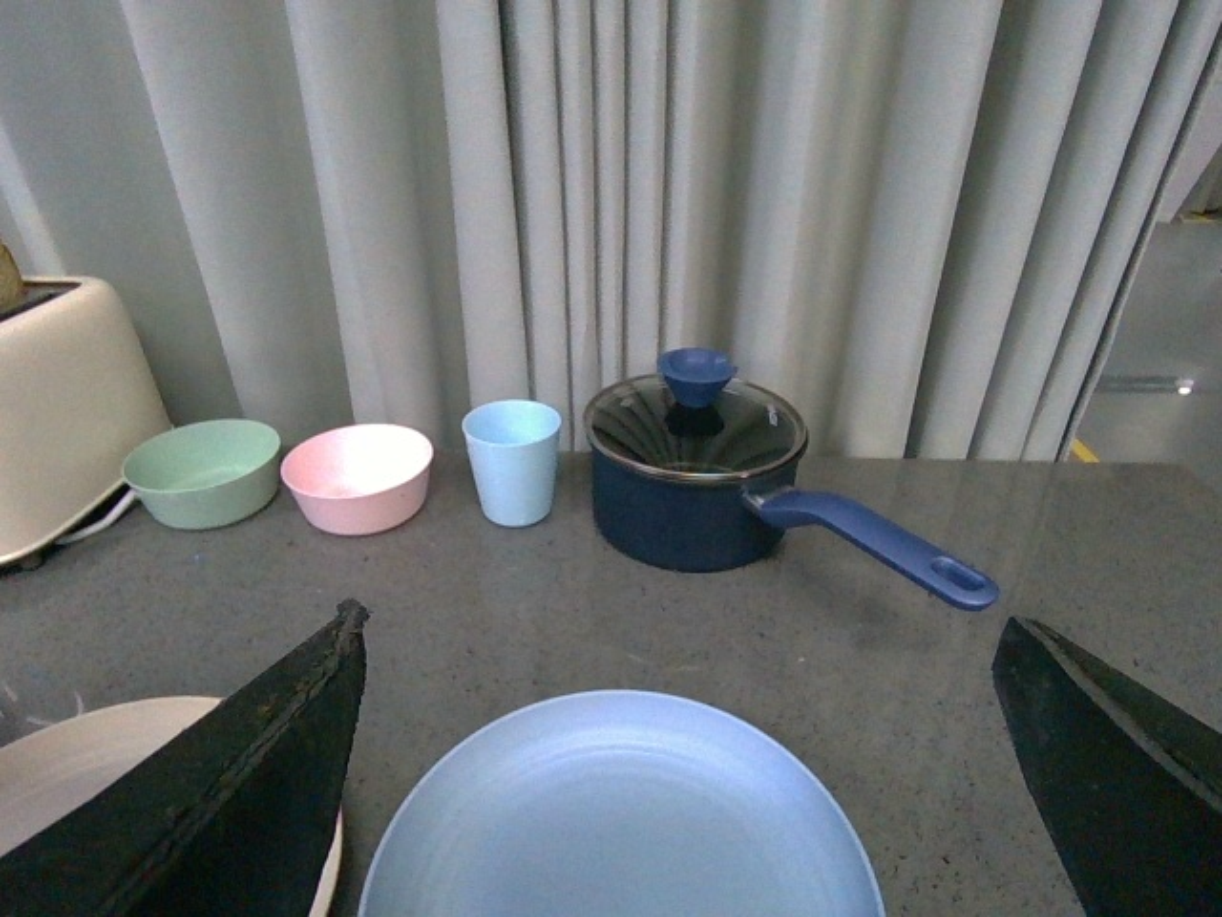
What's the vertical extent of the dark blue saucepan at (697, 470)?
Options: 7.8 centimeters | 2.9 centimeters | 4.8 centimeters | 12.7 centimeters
12.7 centimeters
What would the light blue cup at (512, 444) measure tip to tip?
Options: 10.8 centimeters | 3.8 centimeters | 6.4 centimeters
10.8 centimeters
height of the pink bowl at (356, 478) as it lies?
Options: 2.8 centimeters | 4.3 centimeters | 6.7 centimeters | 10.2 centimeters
4.3 centimeters
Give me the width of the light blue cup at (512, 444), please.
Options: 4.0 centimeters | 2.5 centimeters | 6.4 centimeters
6.4 centimeters
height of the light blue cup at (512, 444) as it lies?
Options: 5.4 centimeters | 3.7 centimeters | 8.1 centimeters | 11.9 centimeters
8.1 centimeters
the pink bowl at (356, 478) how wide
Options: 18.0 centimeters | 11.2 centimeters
11.2 centimeters
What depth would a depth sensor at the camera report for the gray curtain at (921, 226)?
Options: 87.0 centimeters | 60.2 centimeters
60.2 centimeters
